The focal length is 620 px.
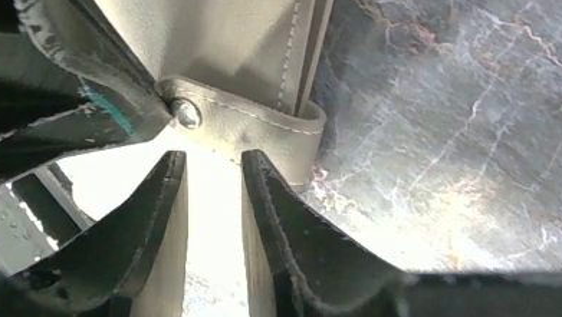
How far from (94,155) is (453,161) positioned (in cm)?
12.9

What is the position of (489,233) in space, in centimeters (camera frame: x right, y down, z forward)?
(5.0, 1.7, 15.8)

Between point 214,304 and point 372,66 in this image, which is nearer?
point 372,66

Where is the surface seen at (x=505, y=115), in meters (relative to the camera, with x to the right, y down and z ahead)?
(0.050, -0.010, 0.144)

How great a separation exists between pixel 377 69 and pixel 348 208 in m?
0.04

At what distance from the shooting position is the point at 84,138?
147 mm

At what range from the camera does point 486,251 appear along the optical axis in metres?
0.16

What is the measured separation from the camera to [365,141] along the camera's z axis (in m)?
0.16

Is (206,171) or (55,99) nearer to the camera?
(55,99)

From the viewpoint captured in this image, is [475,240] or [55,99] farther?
[475,240]

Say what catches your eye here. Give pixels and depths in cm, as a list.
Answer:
- snap strap (260, 129): 15.6 cm

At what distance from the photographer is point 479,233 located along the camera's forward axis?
159mm

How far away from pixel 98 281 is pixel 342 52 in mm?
100

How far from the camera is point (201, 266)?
21.6cm

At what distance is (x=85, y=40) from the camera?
0.11m

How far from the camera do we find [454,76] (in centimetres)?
14.6

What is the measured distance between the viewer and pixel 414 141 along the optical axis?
0.16 meters
